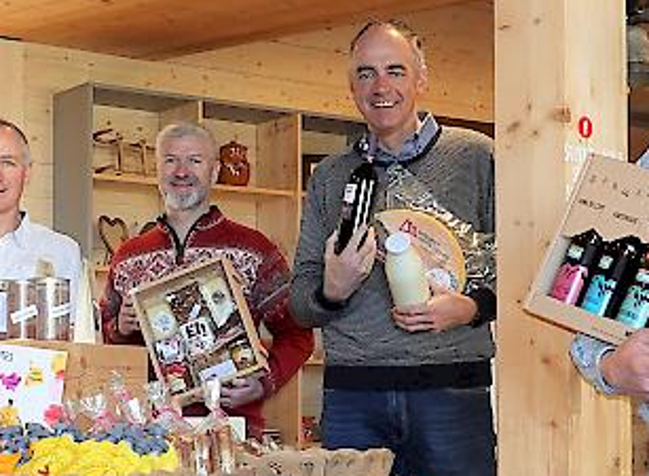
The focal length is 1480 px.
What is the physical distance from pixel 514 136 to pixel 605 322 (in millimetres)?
682

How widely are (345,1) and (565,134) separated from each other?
12.6 feet

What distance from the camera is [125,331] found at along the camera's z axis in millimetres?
3789

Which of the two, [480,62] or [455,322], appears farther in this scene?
[480,62]

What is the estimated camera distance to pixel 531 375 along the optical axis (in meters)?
2.71

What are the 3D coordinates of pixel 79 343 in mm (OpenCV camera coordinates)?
(-486, 210, 2927)

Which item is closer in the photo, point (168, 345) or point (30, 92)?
point (168, 345)

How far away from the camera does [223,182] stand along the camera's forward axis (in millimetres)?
7260

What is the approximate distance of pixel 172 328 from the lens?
335 centimetres

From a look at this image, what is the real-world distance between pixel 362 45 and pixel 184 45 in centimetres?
386

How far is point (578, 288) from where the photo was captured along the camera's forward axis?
2.22 meters

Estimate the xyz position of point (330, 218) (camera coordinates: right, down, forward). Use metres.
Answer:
(0.02, -0.04, 3.48)

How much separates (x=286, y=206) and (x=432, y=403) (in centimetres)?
430

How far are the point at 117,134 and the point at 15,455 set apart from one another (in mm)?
4810

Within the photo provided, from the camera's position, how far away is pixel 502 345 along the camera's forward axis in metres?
2.77

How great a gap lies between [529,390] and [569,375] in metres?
0.09

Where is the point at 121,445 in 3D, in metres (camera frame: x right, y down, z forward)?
(-0.33, 0.34, 2.41)

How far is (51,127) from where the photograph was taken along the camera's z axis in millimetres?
6992

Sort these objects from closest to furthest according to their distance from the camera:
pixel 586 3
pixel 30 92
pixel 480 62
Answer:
pixel 586 3
pixel 30 92
pixel 480 62

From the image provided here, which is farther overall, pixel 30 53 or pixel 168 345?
pixel 30 53

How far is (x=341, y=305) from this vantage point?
332 cm

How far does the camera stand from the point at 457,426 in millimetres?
3256

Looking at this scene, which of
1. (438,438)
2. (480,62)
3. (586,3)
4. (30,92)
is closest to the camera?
(586,3)
